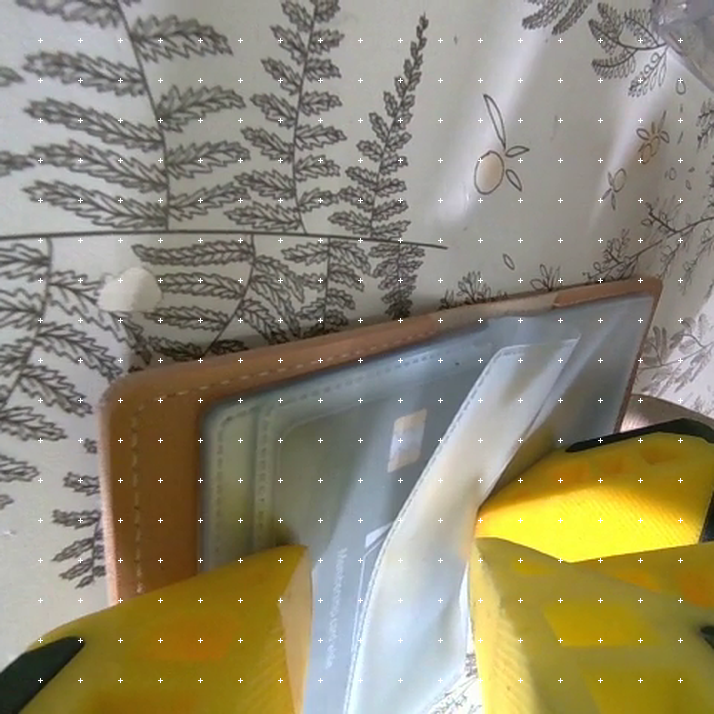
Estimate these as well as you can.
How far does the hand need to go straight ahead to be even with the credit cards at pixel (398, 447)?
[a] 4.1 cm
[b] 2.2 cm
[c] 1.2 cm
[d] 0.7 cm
[b]
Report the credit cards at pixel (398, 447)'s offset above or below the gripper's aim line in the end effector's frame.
Up 0.9 cm
